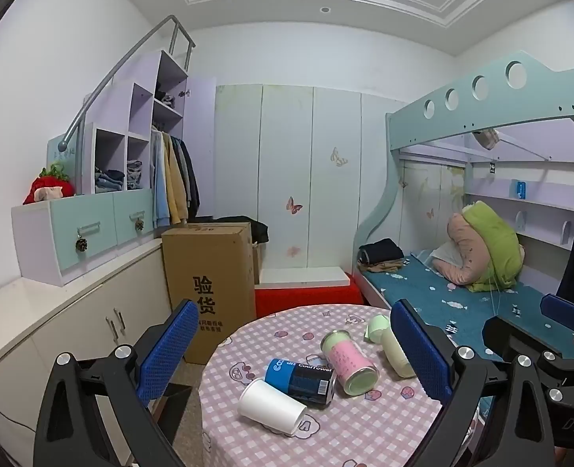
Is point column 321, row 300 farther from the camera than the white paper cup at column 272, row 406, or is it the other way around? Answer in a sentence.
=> Of point column 321, row 300 and the white paper cup at column 272, row 406, the one sitting further away is point column 321, row 300.
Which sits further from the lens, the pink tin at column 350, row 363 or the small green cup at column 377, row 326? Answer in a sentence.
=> Comparing how far the small green cup at column 377, row 326 and the pink tin at column 350, row 363 are from the camera, the farther is the small green cup.
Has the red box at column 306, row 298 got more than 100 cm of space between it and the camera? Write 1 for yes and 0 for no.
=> 1
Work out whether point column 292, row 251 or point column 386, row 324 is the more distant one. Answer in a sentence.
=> Between point column 292, row 251 and point column 386, row 324, the object deeper in the scene is point column 292, row 251.
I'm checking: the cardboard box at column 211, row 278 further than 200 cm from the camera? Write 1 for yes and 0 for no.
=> 0
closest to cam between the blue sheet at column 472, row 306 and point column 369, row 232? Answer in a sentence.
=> Looking at the blue sheet at column 472, row 306 and point column 369, row 232, the camera sits closer to the blue sheet at column 472, row 306.
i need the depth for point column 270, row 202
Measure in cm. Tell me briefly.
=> Point column 270, row 202 sits 183.9 cm from the camera.
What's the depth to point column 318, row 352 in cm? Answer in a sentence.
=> The distance between the lens and point column 318, row 352 is 48.6 cm.
